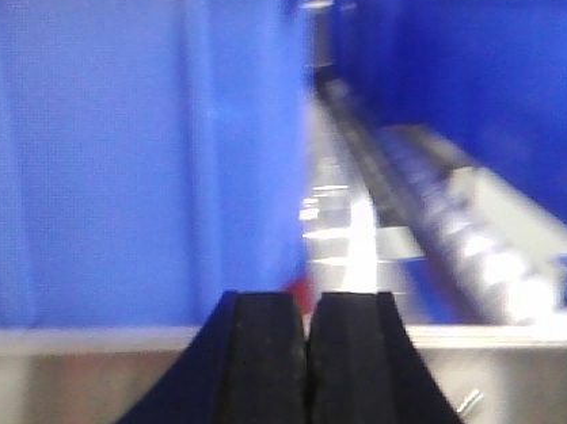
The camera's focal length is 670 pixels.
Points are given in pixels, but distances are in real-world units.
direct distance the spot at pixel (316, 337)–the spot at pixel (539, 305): 26.4cm
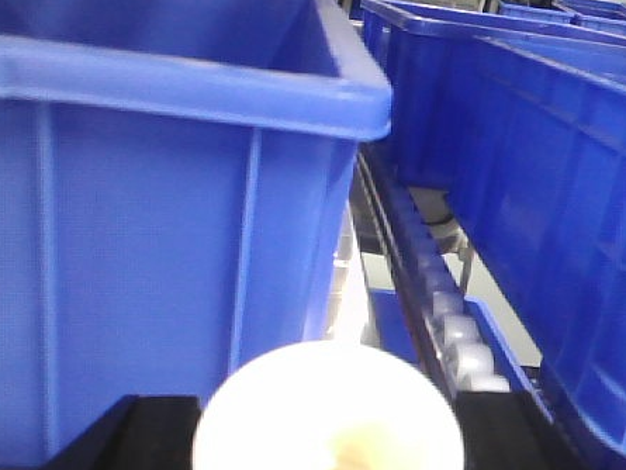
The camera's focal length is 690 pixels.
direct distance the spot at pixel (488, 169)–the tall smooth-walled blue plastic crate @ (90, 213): 38.2cm
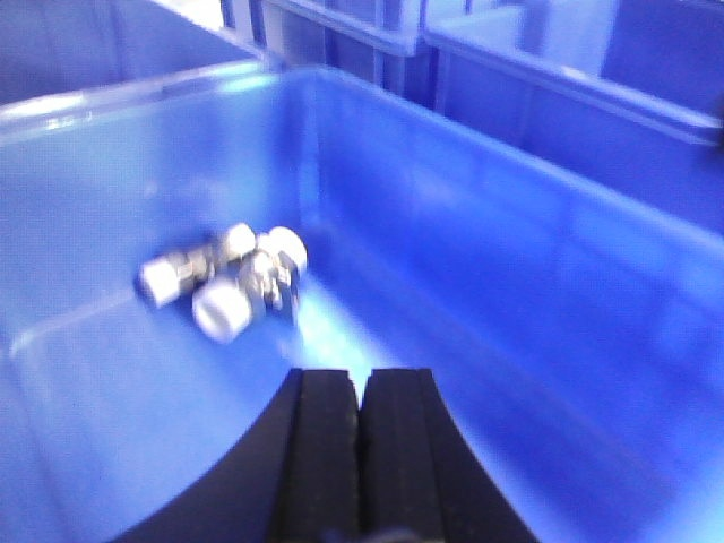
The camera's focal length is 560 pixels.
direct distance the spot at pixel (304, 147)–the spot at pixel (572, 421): 31.4cm
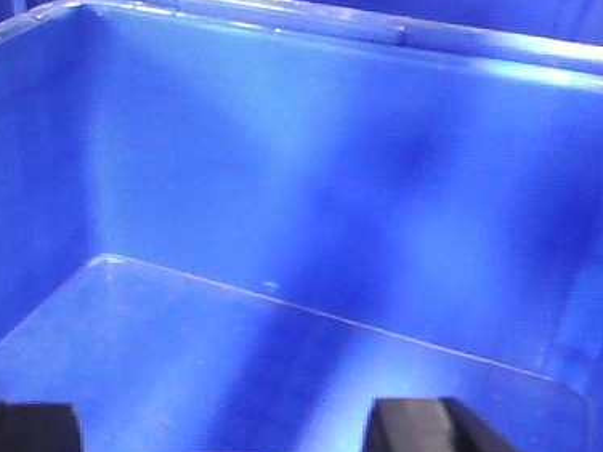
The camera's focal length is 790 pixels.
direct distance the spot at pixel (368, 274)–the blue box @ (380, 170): 6.6cm
